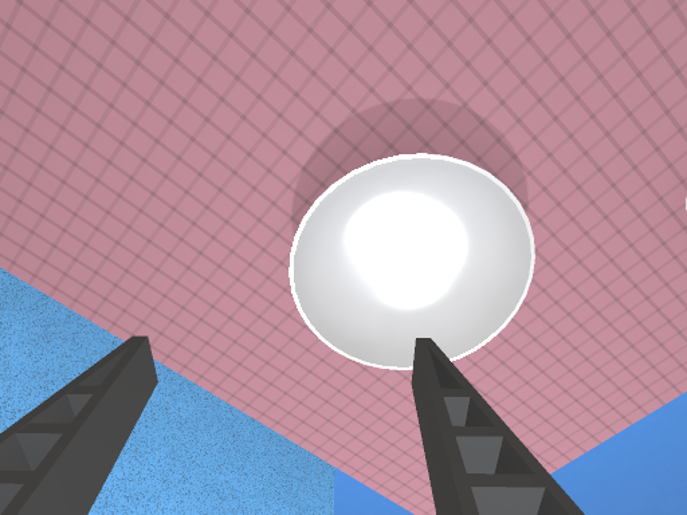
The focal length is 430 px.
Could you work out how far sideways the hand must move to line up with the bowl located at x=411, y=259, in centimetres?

right: 7.8 centimetres

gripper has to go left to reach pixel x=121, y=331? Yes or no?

yes

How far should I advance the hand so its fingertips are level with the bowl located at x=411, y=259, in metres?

0.248 metres

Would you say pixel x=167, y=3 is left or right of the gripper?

left

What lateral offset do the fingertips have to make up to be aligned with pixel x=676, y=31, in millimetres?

right: 257 millimetres

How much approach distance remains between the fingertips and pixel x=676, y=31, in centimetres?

24.9 centimetres

